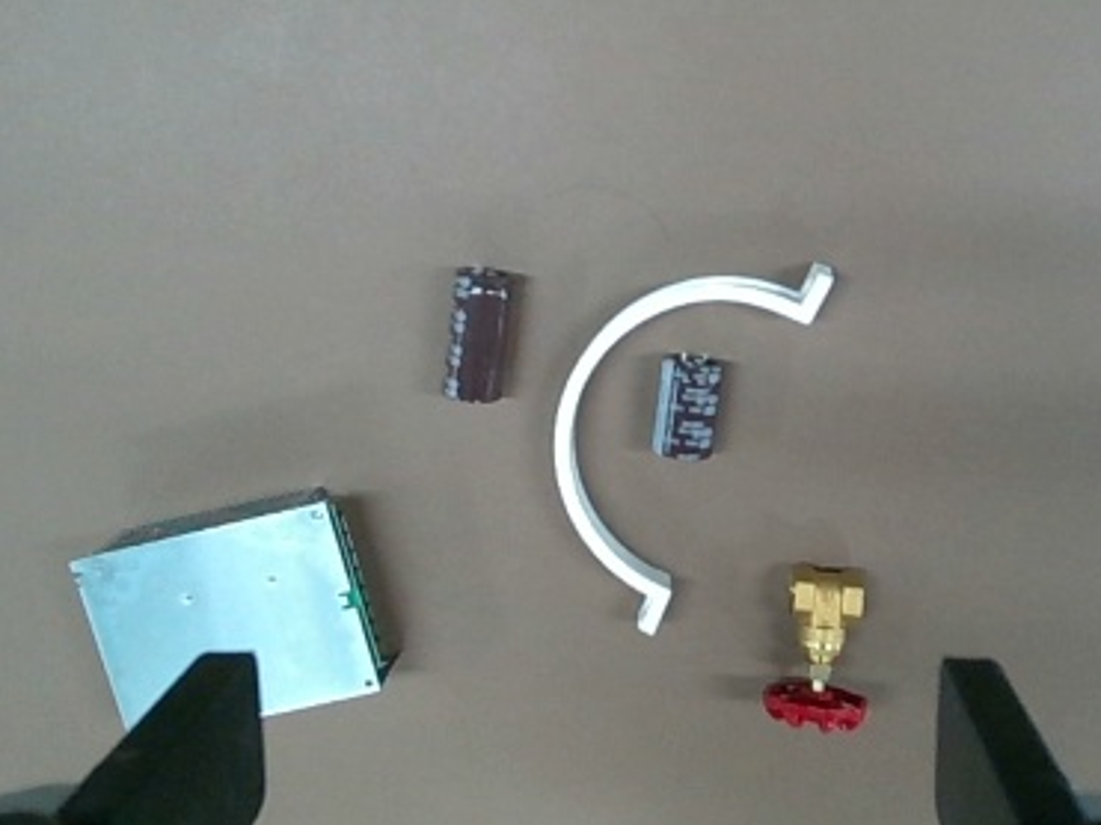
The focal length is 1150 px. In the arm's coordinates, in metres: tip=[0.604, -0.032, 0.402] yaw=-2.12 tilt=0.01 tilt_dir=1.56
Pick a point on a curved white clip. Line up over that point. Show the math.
Curved white clip: pixel (796, 304)
Going straight down, the gripper lands at: (657, 335)
Error right in the image ~ 0.066 m
Error up in the image ~ 0.018 m
Image right, in the arm's axes = (cos(yaw), sin(yaw)) = (cos(-2.12), sin(-2.12)) = (-0.522, -0.853)
Image up, in the arm's axes = (-sin(yaw), cos(yaw)) = (0.853, -0.522)
Move = error right * image right + error up * image up = 0.066 * (-0.522, -0.853) + 0.018 * (0.853, -0.522) = (-0.019, -0.066) m
New position = tip + move = (0.604, -0.032) + (-0.019, -0.066) = (0.585, -0.098) m
Distance to move = sqrt((-0.019)**2 + (-0.066)**2) = 0.069 m
Lined up to begin with (within 0.02 m)? 0.069 >= 0.02, so no
